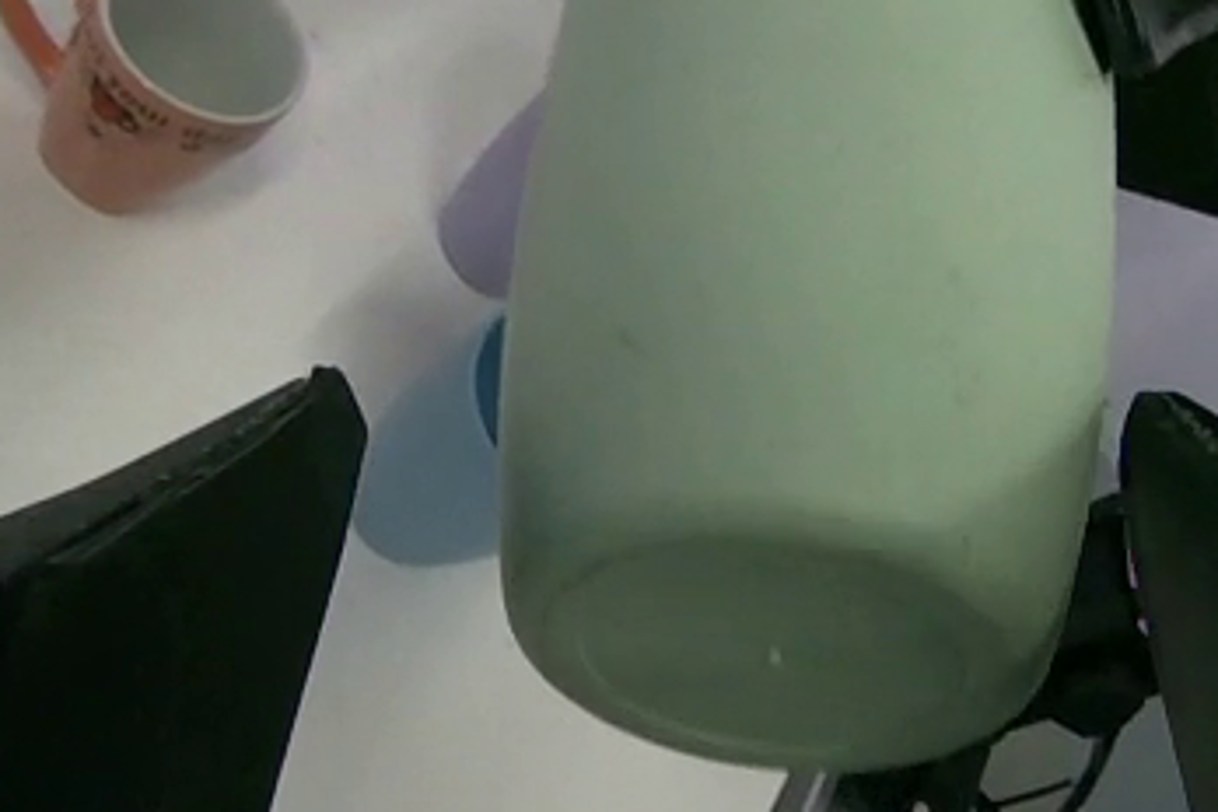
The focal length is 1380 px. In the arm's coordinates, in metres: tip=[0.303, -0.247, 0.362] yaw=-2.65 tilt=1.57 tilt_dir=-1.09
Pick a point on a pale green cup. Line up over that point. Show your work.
Pale green cup: pixel (813, 295)
Where the gripper would land: (735, 413)
Error right in the picture ≈ -0.011 m (as if seen from straight overhead; perspective puts the point's pixel right of the landing spot)
Error up in the picture ≈ -0.004 m
Picture right, in the arm's axes = (cos(yaw), sin(yaw)) = (cos(-2.65), sin(-2.65)) = (-0.882, -0.472)
Picture up, in the arm's axes = (-sin(yaw), cos(yaw)) = (0.472, -0.882)
Move = error right × picture right + error up × picture up = -0.011 × (-0.882, -0.472) + (-0.004) × (0.472, -0.882) = (0.008, 0.009) m
Target = tip + move = (0.303, -0.247) + (0.008, 0.009) = (0.311, -0.238) m
Length of the move = √(0.008² + 0.009²) = 0.012 m
Lined up before the move (within 0.02 m)? 0.012 < 0.02, so yes
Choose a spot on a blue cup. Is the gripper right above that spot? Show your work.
Blue cup: pixel (425, 512)
Where the gripper would land: (735, 413)
Error right in the picture ≈ 0.109 m (as if seen from straight overhead; perspective puts the point's pixel left of the landing spot)
Error up in the picture ≈ 0.148 m (as if seen from straight overhead; perspective puts the point's pixel below the landing spot)
Picture right, in the arm's axes = (cos(yaw), sin(yaw)) = (cos(-2.65), sin(-2.65)) = (-0.882, -0.472)
Picture up, in the arm's axes = (-sin(yaw), cos(yaw)) = (0.472, -0.882)
Move = error right × picture right + error up × picture up = 0.109 × (-0.882, -0.472) + 0.148 × (0.472, -0.882) = (-0.026, -0.182) m
Target = tip + move = (0.303, -0.247) + (-0.026, -0.182) = (0.277, -0.429) m
Length of the move = √((-0.026)² + (-0.182)²) = 0.184 m
Lined up (within 0.02 m)? 0.184 ≥ 0.02, so no
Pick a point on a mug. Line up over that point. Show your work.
Mug: pixel (215, 47)
Where the gripper would land: (735, 413)
Error right in the picture ≈ -0.014 m
Error up in the picture ≈ 0.276 m
Picture right, in the arm's axes = (cos(yaw), sin(yaw)) = (cos(-2.65), sin(-2.65)) = (-0.882, -0.472)
Picture up, in the arm's axes = (-sin(yaw), cos(yaw)) = (0.472, -0.882)
Move = error right × picture right + error up × picture up = -0.014 × (-0.882, -0.472) + 0.276 × (0.472, -0.882) = (0.143, -0.237) m
Target = tip + move = (0.303, -0.247) + (0.143, -0.237) = (0.446, -0.484) m
Length of the move = √(0.143² + (-0.237)²) = 0.277 m
Lined up before the move (within 0.02 m)? 0.277 ≥ 0.02, so no
